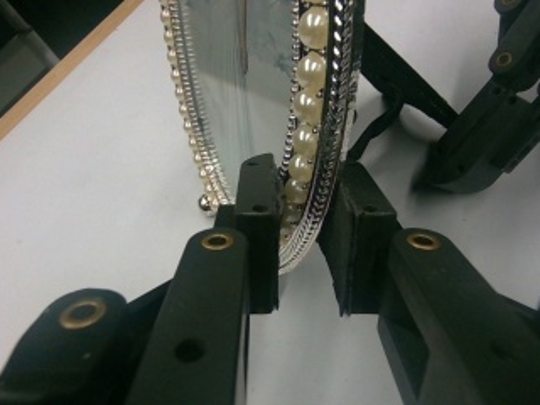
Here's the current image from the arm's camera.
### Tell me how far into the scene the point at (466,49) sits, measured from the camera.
8 inches.

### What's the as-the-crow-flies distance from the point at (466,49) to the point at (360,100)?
3 inches.

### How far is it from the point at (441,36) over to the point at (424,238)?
8 inches.

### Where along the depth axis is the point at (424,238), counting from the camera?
3 inches.

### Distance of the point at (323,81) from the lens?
3 inches.

